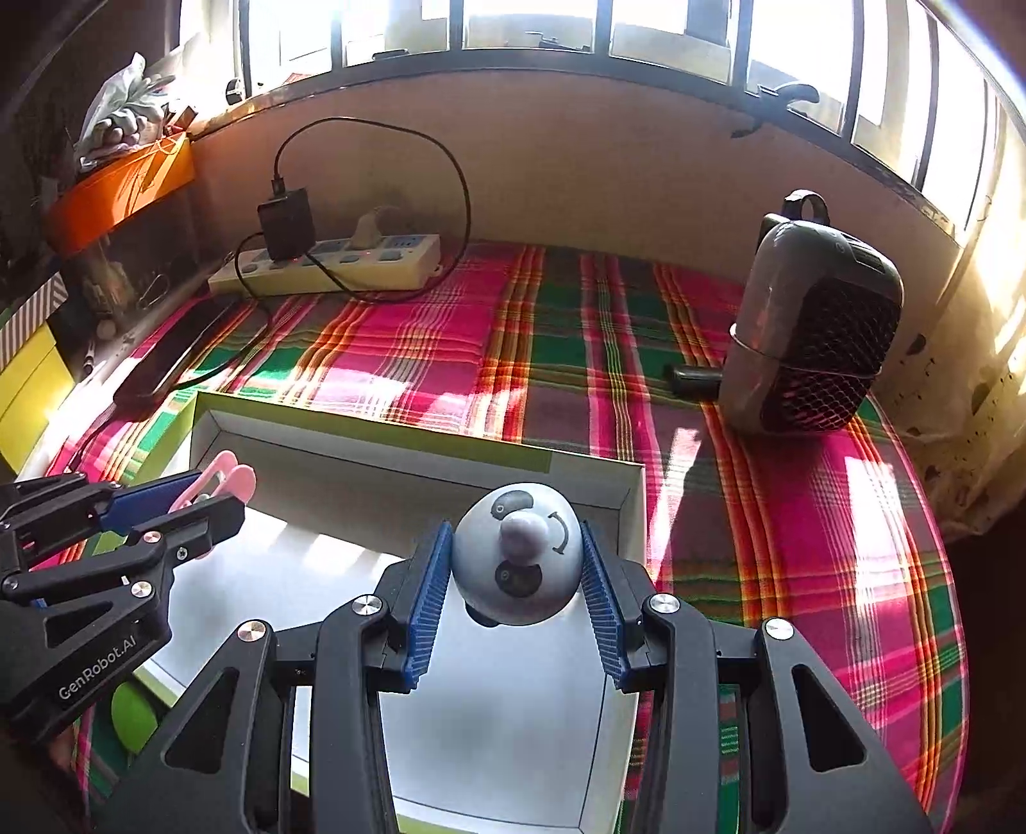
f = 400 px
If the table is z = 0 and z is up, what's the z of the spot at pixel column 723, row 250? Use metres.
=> It's 0.035 meters up.
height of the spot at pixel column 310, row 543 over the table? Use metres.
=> Its height is 0.000 meters.
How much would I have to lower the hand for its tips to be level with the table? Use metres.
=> The drop is 0.037 meters.
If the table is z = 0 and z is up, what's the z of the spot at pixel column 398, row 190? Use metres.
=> It's 0.059 meters up.
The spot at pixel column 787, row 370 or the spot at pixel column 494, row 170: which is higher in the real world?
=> The spot at pixel column 494, row 170 is higher.
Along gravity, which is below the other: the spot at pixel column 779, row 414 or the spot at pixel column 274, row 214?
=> It's the spot at pixel column 779, row 414.
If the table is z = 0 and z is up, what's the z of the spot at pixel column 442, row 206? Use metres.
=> Its height is 0.039 meters.
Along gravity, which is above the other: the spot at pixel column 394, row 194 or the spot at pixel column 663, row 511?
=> It's the spot at pixel column 394, row 194.
